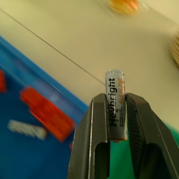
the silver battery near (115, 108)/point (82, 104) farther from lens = point (82, 104)
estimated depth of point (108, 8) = 42 centimetres
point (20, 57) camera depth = 20 centimetres
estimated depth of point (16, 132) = 19 centimetres
